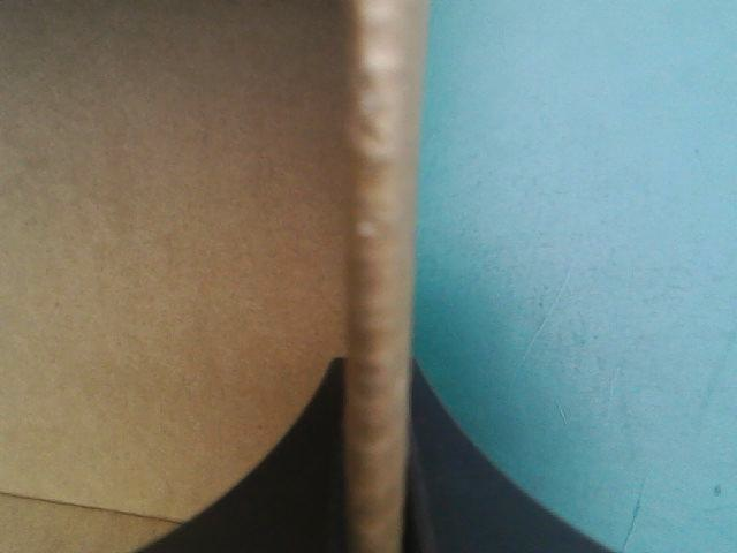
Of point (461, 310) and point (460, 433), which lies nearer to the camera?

point (460, 433)

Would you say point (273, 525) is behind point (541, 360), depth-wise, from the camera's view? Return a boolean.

false

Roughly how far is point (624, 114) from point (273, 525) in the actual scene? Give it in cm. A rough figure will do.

about 33 cm

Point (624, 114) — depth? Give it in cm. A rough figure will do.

about 33 cm

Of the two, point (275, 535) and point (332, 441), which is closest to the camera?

point (275, 535)

